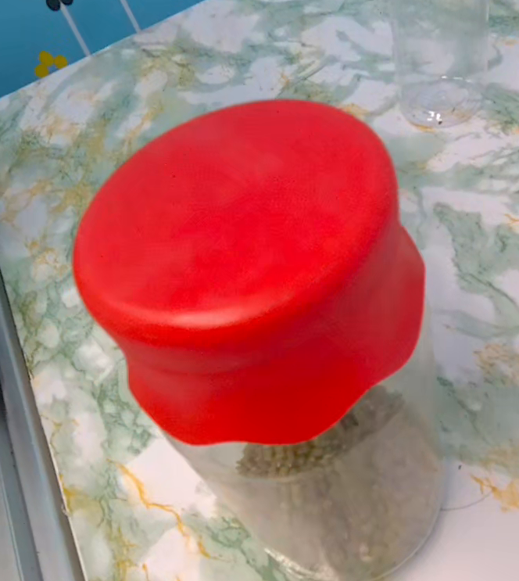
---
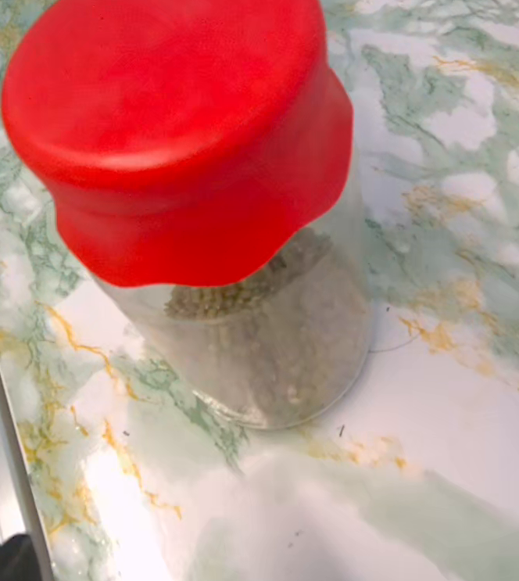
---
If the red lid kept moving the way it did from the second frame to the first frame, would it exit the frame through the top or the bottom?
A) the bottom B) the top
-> A
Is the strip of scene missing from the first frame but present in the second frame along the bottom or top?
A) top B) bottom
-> B
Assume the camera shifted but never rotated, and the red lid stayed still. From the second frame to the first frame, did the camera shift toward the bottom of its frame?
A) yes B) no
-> B
